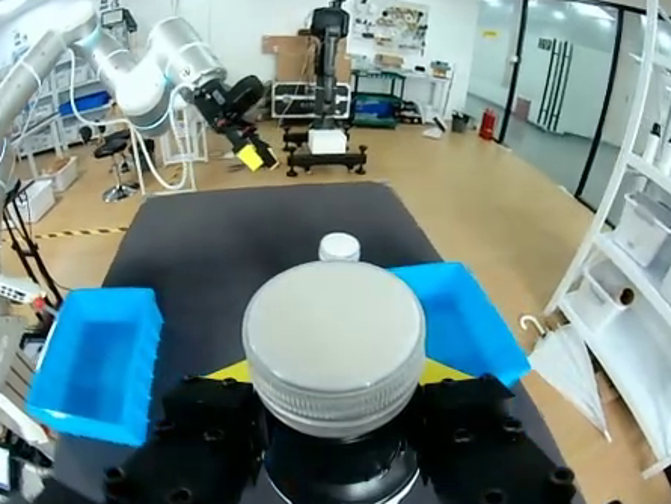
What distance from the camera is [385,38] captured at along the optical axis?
12.099ft

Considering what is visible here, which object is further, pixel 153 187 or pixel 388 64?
pixel 388 64

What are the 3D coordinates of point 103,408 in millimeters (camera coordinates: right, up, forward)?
(-320, -215, 311)

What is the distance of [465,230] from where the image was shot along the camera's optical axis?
2.136 metres

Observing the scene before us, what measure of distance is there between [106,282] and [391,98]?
412.6 cm

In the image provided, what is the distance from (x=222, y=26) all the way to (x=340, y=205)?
3.938 metres

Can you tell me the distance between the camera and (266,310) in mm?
74

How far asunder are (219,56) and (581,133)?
448.2 centimetres

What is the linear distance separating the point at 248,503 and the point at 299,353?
0.338m

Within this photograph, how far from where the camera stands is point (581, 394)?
3.345 ft

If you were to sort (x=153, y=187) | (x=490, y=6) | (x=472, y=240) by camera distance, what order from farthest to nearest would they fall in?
(x=490, y=6) > (x=153, y=187) > (x=472, y=240)

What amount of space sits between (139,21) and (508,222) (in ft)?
16.045

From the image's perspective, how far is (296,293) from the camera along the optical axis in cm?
7.8

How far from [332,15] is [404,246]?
89.64 inches

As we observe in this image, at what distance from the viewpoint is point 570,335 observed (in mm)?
1187

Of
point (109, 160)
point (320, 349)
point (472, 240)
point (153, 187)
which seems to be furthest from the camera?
point (109, 160)

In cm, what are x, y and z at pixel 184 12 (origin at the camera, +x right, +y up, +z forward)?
(-200.2, 302.7, 289.5)

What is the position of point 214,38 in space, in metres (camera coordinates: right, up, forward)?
(-1.603, 2.719, 3.226)

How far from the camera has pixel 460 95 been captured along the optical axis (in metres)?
4.377

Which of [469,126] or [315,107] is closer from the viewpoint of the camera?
[315,107]

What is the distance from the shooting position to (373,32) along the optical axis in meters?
3.609

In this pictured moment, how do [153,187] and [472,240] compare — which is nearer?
[472,240]

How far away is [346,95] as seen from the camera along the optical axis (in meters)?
3.444
